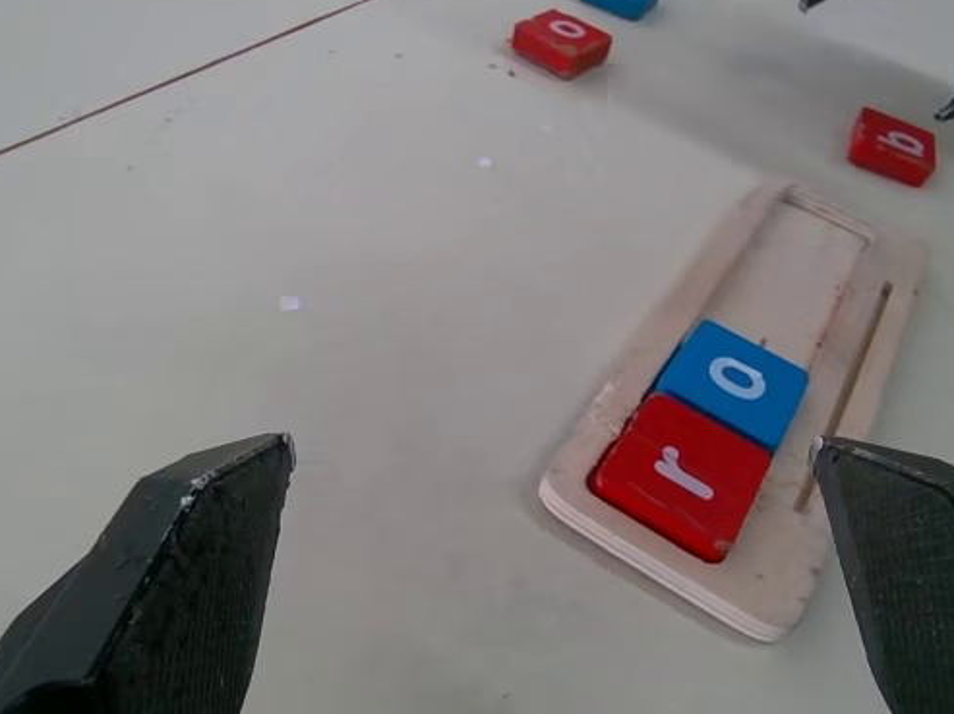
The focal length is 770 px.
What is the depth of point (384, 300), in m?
0.197
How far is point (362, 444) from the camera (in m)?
0.168
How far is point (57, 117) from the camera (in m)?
0.216
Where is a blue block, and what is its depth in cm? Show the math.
Location: (726, 376)
Opposite edges: (677, 351), (793, 412)
Span in the image = sqrt((793 - 677)**2 + (412 - 351)**2) = 131 px
True span ~ 3.1 cm
Distance from the camera = focal length * true span / span in the image = 770 * 3.1 / 131 = 18.2 cm
